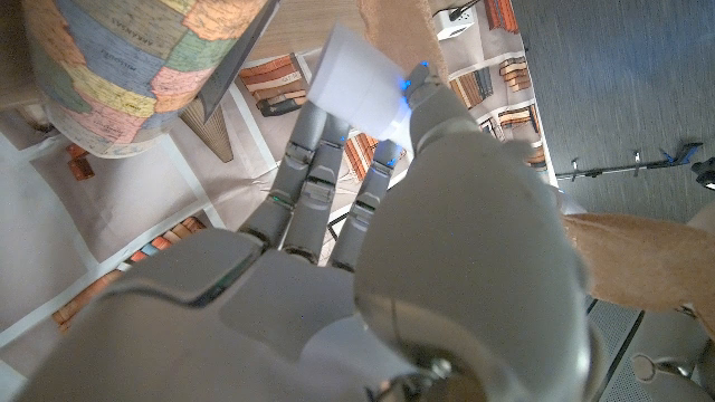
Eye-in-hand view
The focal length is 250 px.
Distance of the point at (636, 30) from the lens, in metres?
Depth: 1.265 m.
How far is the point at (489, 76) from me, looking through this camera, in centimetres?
The camera is 85.1 cm from the point at (489, 76).
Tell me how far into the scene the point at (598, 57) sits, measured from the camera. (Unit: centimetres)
140.2 cm from the camera.
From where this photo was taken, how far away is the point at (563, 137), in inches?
Maybe 65.8 in.
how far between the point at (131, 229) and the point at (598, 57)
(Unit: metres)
Approximately 2.159 m.
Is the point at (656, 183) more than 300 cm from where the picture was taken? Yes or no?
no
